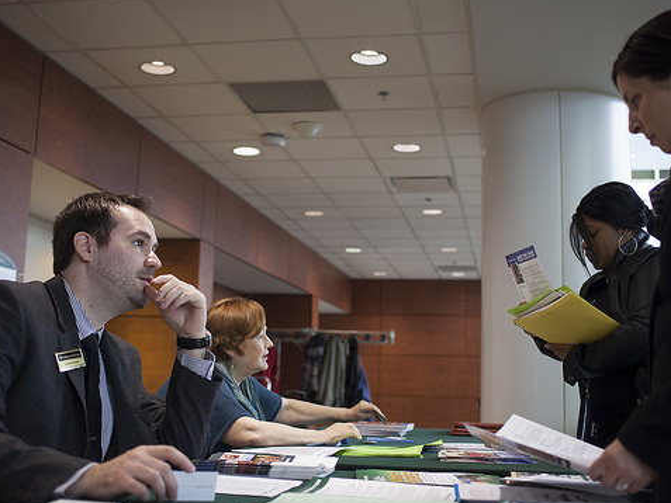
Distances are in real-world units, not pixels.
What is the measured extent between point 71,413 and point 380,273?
12.3 meters

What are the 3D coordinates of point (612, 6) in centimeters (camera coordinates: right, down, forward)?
(136, -120, 394)

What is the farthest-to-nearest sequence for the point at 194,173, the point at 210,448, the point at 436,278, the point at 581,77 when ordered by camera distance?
the point at 436,278 → the point at 194,173 → the point at 581,77 → the point at 210,448

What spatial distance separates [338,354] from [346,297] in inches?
181

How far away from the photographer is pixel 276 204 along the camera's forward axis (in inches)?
349

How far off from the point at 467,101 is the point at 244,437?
3.55 meters

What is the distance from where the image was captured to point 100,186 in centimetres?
555

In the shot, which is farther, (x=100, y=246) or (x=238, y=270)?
(x=238, y=270)

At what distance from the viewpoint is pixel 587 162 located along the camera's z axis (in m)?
4.95

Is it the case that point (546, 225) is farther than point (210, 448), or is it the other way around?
point (546, 225)

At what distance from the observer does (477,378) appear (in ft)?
47.7

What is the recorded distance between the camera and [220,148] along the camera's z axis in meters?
6.79

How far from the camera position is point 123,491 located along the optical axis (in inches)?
53.3

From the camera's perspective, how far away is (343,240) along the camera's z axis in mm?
11031

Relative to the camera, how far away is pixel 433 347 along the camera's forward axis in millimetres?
14698

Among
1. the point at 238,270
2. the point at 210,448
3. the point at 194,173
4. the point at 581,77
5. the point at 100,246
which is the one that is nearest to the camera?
the point at 100,246

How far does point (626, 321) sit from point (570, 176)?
2.66 m

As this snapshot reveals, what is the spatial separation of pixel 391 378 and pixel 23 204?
35.4 feet

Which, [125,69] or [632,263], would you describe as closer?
[632,263]

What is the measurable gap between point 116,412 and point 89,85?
3859 millimetres

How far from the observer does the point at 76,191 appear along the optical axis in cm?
562

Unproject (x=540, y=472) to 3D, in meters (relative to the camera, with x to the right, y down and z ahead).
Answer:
(0.48, 0.52, 1.92)

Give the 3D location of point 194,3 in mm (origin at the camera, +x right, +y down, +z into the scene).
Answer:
(-732, -1292, 4181)
